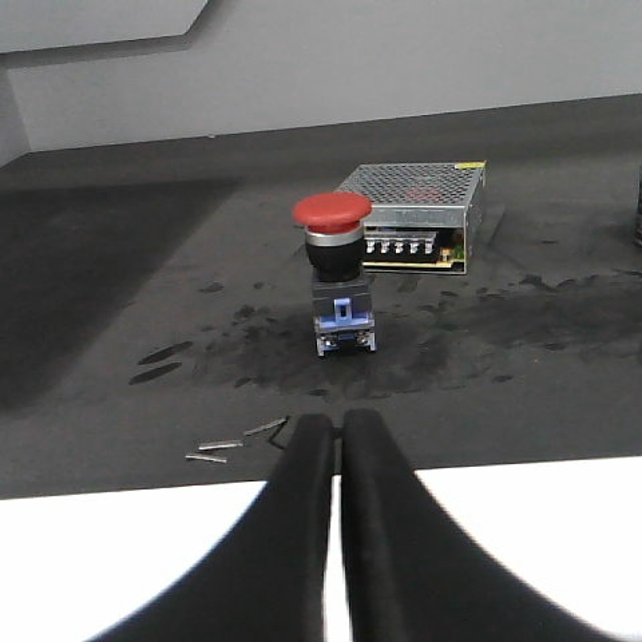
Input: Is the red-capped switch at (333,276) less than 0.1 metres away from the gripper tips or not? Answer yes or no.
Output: No
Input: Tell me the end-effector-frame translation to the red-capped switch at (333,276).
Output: Right 0.001 metres, down 0.039 metres, forward 0.200 metres
